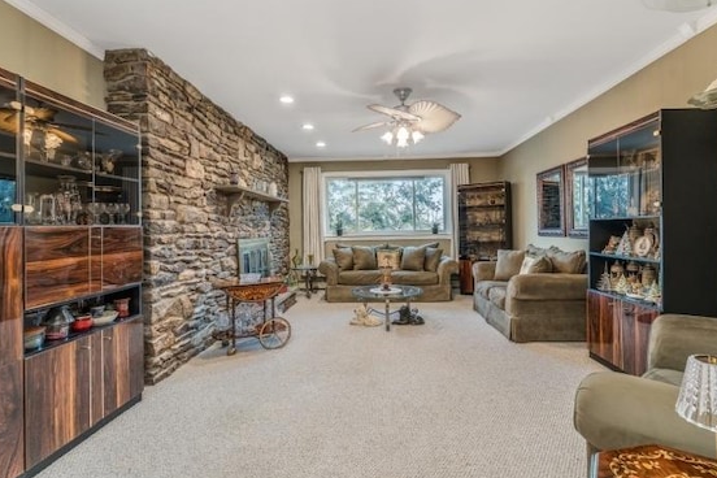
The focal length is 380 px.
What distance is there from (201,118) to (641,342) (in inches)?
172

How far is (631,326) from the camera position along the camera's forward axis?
2892mm

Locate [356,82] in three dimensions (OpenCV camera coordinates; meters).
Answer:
(-0.01, -1.50, 3.64)

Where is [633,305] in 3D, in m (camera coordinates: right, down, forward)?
(2.12, 0.51, 2.89)

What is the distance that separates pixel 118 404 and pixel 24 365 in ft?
2.57

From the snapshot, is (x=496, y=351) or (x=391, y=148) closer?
(x=496, y=351)

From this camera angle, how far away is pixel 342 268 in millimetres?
6698

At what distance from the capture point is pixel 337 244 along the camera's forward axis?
7556 millimetres

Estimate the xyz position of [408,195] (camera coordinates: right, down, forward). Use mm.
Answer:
(1011, -878, 7624)

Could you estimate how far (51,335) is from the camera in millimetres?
2239

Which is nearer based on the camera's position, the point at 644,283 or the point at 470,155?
the point at 644,283

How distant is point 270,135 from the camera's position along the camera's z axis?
228 inches

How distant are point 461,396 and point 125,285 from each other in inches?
97.6

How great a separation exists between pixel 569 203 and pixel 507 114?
1.37m

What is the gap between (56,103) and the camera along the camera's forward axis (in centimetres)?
223

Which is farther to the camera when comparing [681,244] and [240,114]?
[240,114]

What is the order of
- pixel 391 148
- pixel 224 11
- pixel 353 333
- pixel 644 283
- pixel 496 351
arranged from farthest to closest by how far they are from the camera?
pixel 391 148 > pixel 353 333 > pixel 496 351 > pixel 644 283 > pixel 224 11

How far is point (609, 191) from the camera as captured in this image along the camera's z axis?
10.8ft

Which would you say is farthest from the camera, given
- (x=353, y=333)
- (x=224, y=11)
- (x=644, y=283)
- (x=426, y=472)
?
(x=353, y=333)

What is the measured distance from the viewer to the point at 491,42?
2.85 m

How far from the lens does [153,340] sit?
10.2ft

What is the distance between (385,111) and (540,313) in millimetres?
2641

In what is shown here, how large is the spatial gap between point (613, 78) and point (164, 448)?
4.62 m
